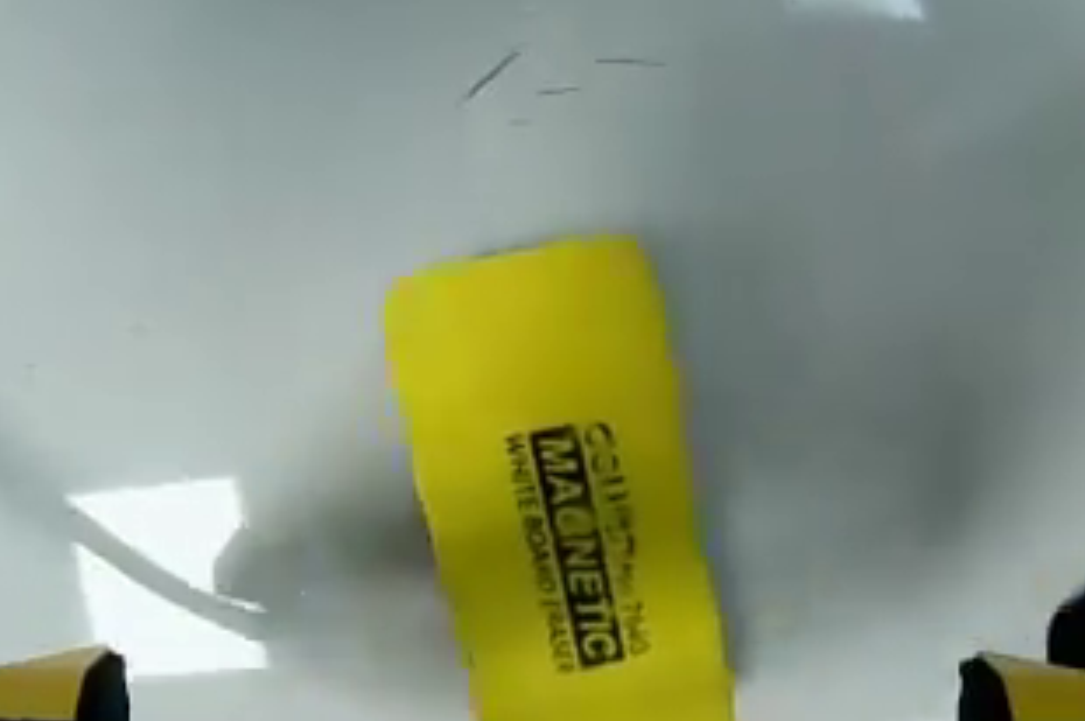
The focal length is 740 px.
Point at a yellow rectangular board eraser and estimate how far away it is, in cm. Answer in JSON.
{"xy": [530, 358], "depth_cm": 12.9}
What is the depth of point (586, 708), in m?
0.125
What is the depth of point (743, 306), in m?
0.160
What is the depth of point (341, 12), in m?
0.154
